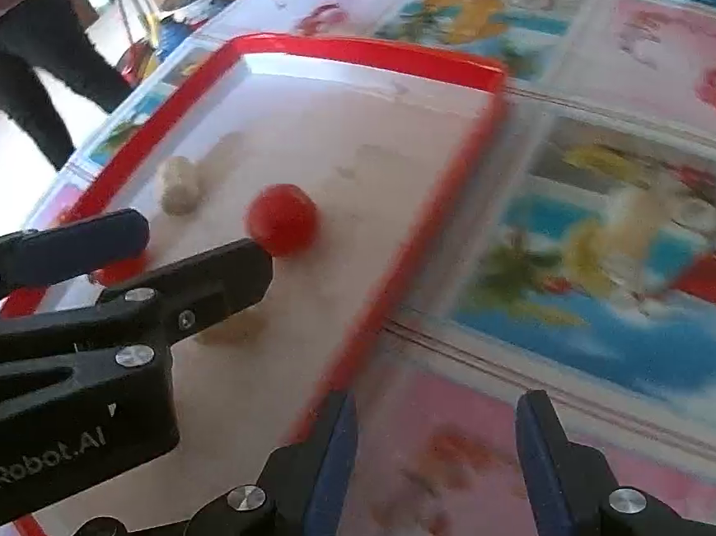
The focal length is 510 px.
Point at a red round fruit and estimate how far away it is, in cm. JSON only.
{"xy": [280, 215], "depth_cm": 20.4}
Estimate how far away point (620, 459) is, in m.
0.155
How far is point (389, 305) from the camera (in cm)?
18.2
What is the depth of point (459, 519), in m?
0.154
